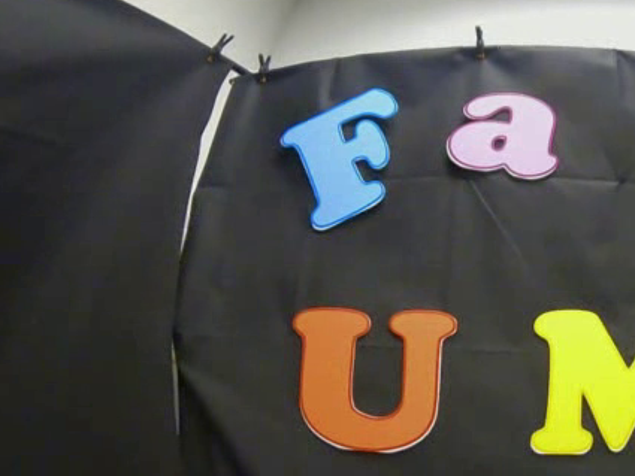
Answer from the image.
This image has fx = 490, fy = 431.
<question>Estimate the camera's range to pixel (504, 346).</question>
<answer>Around 76.0 centimetres.</answer>
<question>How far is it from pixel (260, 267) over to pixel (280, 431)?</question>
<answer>Around 36.1 centimetres.</answer>
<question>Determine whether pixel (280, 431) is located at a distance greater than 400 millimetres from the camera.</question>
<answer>Yes.</answer>
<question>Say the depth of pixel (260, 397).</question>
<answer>Around 86.4 centimetres.</answer>
